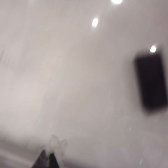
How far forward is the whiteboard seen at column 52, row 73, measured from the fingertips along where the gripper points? Measured along the approach axis, the fingertips are short of the whiteboard seen at column 52, row 73 by 18.6 cm.
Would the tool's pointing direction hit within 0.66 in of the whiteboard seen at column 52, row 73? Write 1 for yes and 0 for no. 0
